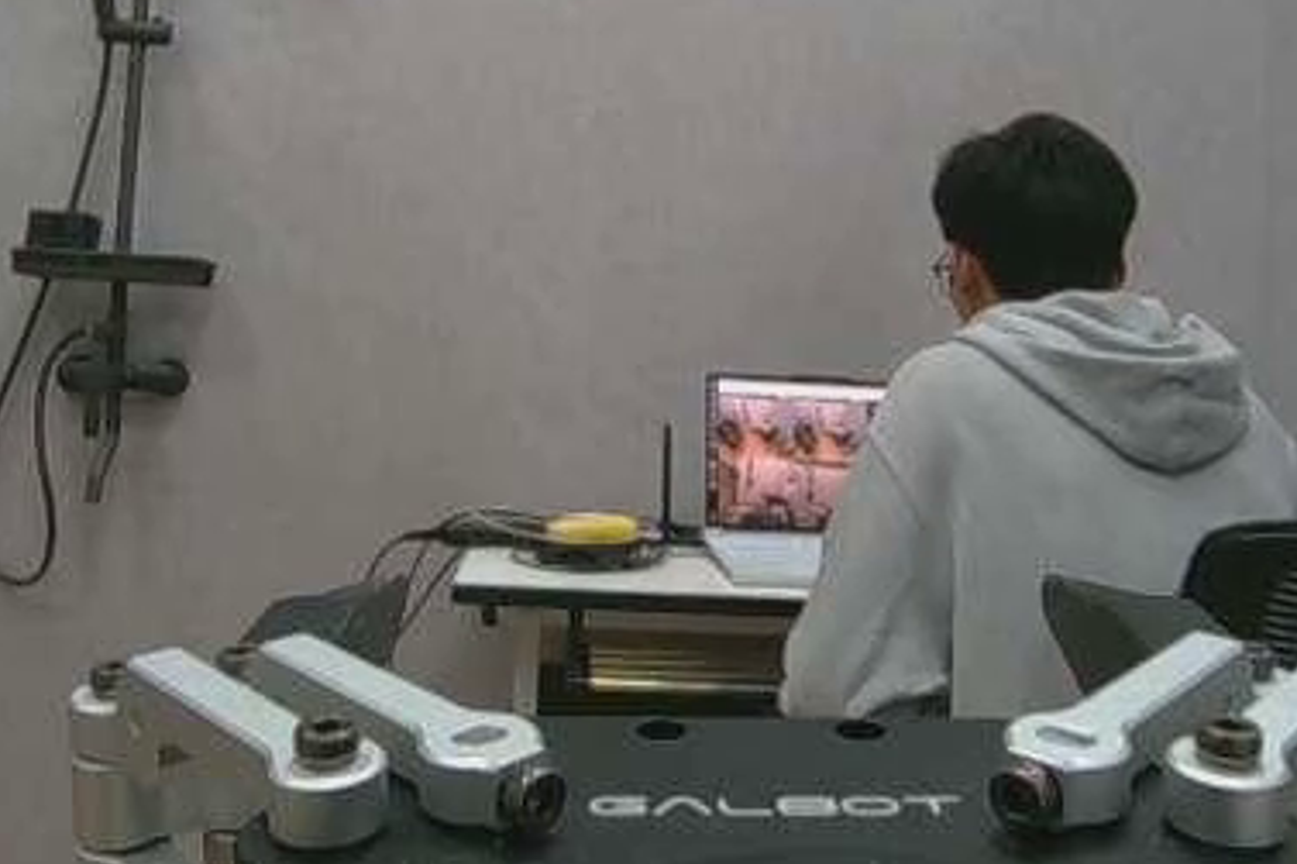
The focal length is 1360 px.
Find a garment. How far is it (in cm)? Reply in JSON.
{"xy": [1078, 435], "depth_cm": 109.7}
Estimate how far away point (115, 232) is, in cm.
197.3
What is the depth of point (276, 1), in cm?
204.9
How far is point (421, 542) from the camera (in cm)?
181.3
